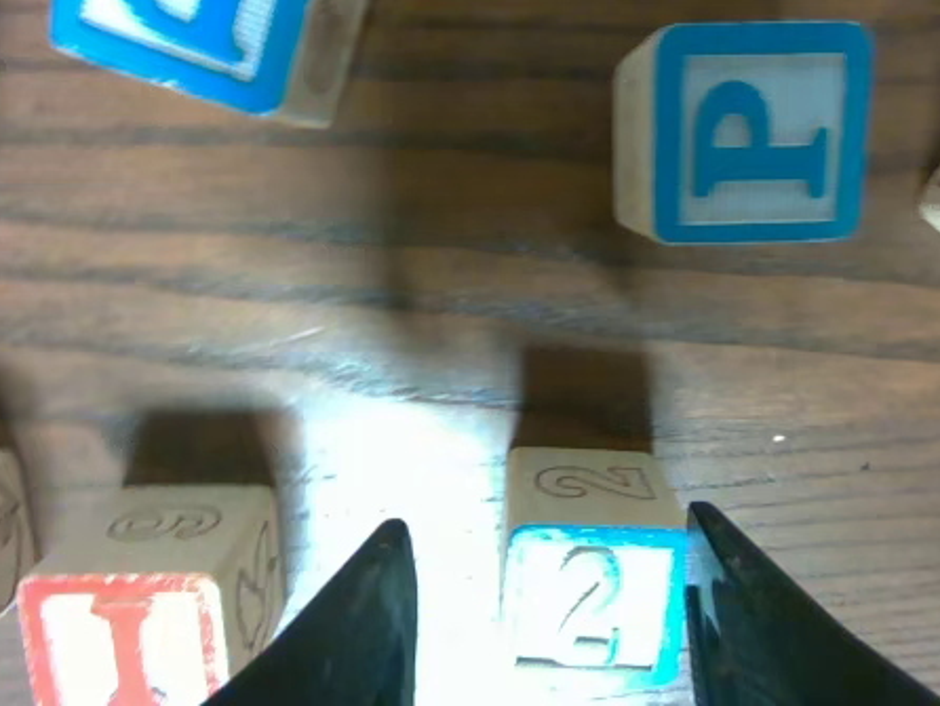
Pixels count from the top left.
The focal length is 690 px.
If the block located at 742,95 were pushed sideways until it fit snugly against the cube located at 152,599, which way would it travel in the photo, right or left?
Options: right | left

left

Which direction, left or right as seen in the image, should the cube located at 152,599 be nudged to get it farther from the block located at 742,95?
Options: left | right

left

